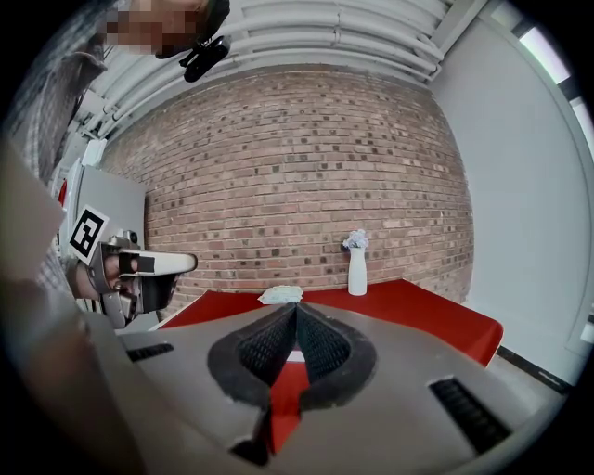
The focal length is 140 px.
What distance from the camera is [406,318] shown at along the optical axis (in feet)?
1.250

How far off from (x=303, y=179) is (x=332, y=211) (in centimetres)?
24.5

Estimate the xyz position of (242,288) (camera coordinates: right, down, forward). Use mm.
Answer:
(-316, 310, 757)

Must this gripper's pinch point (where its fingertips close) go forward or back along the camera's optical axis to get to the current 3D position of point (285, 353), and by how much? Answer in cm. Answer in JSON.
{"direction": "back", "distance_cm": 2.4}

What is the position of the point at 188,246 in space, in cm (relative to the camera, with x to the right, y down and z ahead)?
(-68.6, 7.3, 76.0)

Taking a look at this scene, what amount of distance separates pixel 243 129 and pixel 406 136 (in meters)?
1.136

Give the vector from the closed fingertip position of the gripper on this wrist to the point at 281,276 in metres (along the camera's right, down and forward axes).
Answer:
(-0.078, 0.180, 0.647)

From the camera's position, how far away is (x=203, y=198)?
75.7 centimetres

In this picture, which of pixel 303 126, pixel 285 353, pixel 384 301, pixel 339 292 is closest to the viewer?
pixel 285 353

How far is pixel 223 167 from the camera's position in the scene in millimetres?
754

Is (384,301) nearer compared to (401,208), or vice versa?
(384,301)

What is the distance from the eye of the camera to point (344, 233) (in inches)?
29.47

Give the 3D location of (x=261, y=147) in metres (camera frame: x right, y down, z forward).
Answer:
(-0.214, -0.523, 0.750)

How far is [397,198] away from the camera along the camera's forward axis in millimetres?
743

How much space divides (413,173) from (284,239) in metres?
0.959

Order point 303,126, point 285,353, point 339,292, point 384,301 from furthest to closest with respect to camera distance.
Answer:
point 303,126
point 339,292
point 384,301
point 285,353

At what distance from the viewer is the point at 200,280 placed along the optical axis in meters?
0.760

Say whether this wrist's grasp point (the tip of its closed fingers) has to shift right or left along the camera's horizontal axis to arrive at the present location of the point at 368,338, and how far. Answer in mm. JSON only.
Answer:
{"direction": "right", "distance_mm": 40}

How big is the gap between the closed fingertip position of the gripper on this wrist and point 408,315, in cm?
56.0

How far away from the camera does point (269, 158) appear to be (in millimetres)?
750

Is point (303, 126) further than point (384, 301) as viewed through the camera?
Yes

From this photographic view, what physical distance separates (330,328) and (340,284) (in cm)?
75.6

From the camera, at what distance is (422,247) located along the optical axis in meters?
0.741

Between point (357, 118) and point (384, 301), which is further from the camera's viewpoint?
point (357, 118)

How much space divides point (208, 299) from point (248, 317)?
78.1 cm

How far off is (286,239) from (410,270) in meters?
0.815

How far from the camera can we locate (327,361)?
62 mm
